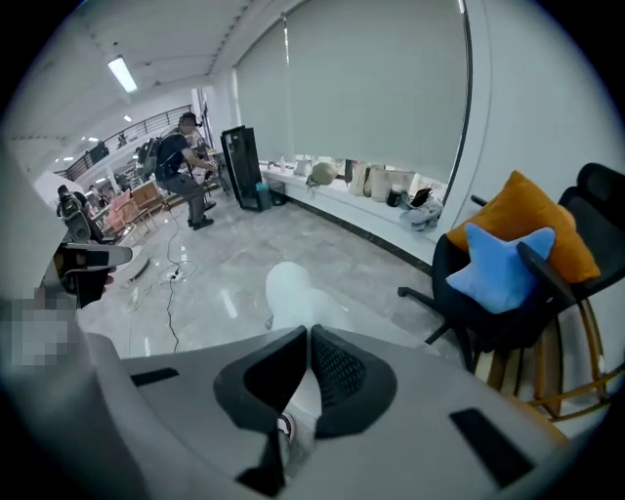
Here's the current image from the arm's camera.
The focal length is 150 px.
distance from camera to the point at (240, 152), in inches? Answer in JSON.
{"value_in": 53.5}
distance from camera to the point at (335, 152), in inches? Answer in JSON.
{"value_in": 50.2}
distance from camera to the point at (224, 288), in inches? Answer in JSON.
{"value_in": 37.4}
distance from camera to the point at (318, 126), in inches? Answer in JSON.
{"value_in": 47.9}
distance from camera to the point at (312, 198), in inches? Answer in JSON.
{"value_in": 61.6}
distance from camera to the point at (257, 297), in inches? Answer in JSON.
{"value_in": 35.4}
